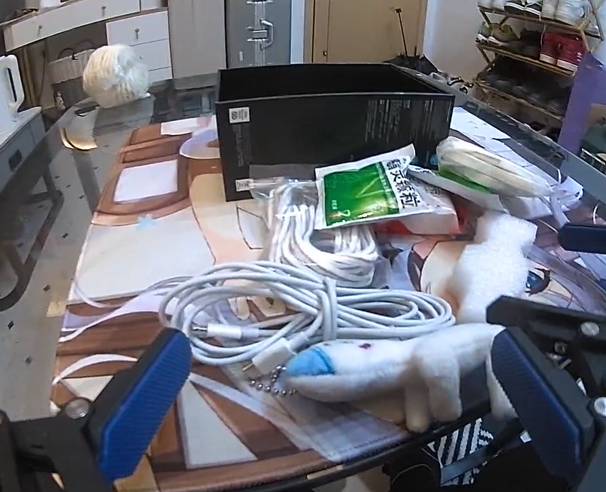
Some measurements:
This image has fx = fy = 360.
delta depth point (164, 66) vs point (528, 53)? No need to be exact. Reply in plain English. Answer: About 371 millimetres.
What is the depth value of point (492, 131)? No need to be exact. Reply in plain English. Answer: I'd say 386 millimetres.
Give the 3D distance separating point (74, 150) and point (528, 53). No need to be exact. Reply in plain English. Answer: That's roughly 1817 millimetres.
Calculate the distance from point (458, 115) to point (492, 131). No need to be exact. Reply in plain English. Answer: About 59 millimetres, straight-line.
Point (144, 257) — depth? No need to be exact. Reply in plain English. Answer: It's about 211 millimetres away.
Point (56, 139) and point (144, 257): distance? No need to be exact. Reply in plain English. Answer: They're about 363 millimetres apart.
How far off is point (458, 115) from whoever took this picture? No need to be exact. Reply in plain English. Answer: Its depth is about 427 millimetres.
